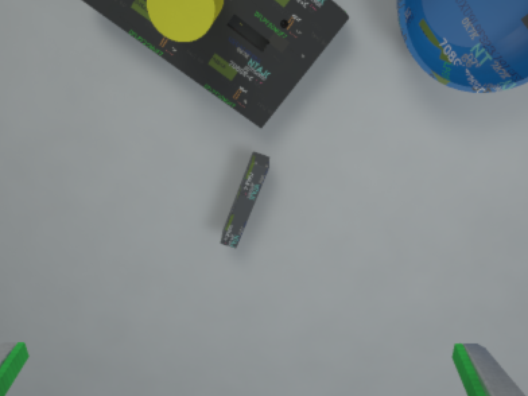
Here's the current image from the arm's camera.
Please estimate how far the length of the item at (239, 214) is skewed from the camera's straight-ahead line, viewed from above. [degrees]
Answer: 16
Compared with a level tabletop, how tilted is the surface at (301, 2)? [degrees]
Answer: 0
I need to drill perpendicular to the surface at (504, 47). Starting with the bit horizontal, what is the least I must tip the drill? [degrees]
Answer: 49
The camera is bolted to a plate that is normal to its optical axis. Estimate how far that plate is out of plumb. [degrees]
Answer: 61
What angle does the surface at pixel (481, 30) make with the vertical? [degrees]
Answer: 90
